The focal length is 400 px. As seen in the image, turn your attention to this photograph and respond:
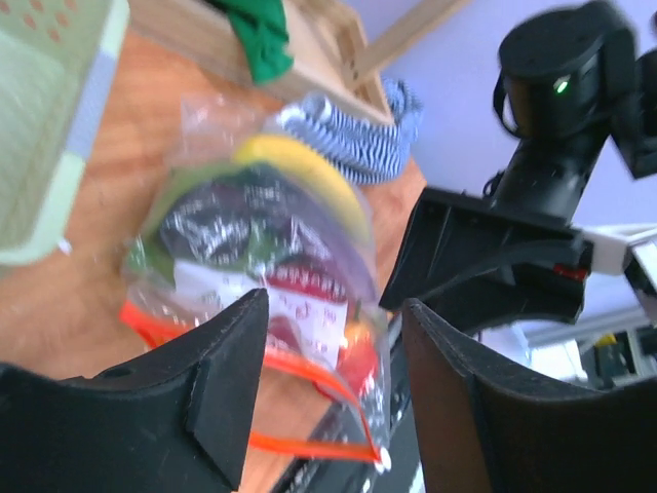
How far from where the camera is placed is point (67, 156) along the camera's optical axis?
7.70 inches

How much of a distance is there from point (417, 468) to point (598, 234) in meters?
0.315

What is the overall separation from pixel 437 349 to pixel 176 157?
0.296 m

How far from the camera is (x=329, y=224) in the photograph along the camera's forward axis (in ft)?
1.073

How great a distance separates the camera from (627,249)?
0.771 feet

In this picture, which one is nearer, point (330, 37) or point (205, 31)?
point (205, 31)

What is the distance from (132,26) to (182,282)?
276 mm

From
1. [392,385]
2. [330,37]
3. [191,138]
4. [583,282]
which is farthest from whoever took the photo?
[330,37]

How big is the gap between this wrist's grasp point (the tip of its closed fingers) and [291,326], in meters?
0.123

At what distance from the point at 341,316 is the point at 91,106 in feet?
0.662

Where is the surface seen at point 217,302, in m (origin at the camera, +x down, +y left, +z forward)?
(0.031, 0.069, 0.234)

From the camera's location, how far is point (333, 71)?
637 millimetres

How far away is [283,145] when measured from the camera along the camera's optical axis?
351 millimetres

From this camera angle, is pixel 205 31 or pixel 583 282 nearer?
pixel 583 282

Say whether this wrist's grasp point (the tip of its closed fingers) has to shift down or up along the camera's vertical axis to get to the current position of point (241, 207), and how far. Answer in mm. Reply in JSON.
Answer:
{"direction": "up", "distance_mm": 48}

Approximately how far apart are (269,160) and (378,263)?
25.4cm

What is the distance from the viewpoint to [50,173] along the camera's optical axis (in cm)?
19.2

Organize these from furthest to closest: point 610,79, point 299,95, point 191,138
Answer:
point 299,95, point 191,138, point 610,79

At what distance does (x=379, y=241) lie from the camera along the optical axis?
1.816 feet

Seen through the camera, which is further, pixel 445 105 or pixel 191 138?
pixel 445 105

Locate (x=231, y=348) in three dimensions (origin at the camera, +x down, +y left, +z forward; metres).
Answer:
(0.024, 0.026, 0.099)

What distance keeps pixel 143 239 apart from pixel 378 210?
0.386 meters

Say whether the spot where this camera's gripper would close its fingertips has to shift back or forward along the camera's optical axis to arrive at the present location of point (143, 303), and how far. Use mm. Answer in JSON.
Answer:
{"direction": "forward", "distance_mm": 56}

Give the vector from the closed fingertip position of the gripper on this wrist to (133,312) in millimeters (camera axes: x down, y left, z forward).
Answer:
(10, 91, 32)

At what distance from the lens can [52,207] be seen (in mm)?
182

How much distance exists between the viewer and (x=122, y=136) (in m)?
0.318

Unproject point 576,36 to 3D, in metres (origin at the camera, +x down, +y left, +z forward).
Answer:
(-0.124, -0.140, 0.230)
